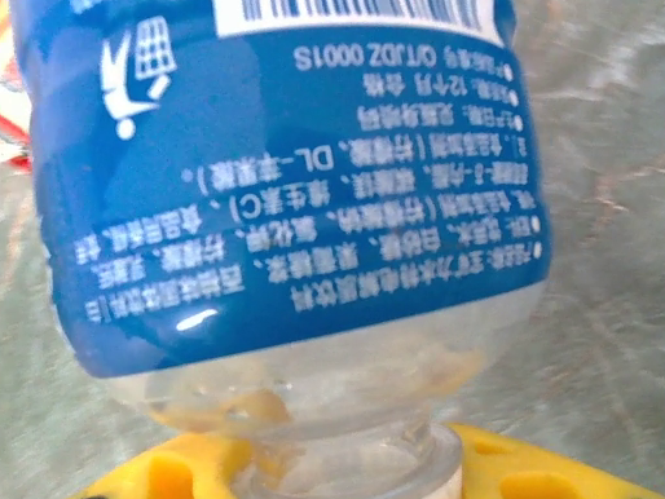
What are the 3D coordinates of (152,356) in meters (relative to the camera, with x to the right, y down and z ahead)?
(-0.022, 0.013, 0.062)

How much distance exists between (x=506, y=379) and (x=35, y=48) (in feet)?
0.385

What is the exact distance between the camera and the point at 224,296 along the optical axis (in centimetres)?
5.9

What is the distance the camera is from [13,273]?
0.292 meters

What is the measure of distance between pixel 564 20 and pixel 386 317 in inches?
4.25

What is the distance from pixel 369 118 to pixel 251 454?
0.168ft

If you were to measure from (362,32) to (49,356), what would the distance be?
25.8 centimetres

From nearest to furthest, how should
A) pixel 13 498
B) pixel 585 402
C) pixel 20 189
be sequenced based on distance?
pixel 585 402 < pixel 13 498 < pixel 20 189

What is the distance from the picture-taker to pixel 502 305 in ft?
0.227

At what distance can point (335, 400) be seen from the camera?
63 millimetres

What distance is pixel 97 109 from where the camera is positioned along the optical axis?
64 mm

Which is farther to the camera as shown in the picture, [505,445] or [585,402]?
[585,402]

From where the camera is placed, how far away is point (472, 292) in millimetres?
66

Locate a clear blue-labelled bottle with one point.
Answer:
[272, 144]

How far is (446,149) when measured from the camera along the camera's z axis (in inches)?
2.57

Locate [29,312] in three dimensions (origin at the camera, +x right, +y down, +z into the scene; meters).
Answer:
(-0.160, 0.033, 0.277)

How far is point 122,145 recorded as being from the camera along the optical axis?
0.063m

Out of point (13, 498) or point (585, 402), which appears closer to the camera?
point (585, 402)
